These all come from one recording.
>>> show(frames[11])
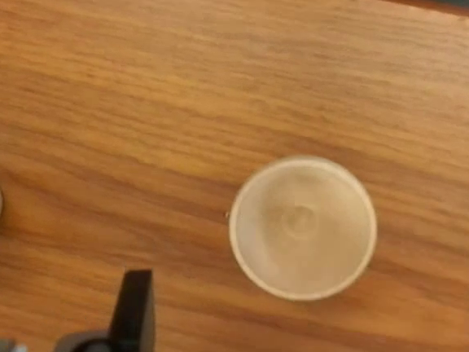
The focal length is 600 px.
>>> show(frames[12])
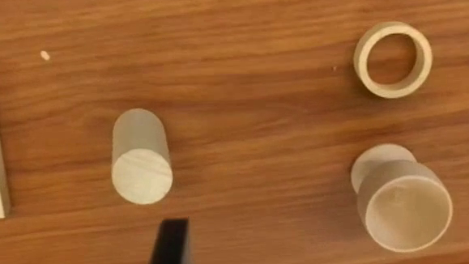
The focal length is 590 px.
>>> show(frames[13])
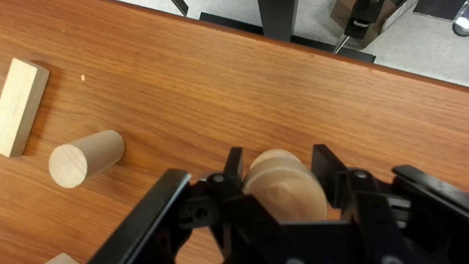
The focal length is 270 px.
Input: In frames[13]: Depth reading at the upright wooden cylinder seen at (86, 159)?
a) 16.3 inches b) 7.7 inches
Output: b
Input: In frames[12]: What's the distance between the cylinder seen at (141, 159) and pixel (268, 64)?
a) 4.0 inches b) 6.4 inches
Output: a
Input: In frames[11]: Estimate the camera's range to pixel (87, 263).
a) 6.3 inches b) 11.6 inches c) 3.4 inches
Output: b
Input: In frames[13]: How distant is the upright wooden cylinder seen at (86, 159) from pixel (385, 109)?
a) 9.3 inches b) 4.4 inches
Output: a
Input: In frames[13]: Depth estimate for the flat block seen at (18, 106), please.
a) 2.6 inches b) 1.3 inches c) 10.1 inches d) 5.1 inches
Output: c
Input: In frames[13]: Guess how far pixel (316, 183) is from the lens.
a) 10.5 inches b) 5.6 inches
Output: b
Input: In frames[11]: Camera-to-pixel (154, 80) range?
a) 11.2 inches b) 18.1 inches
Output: a
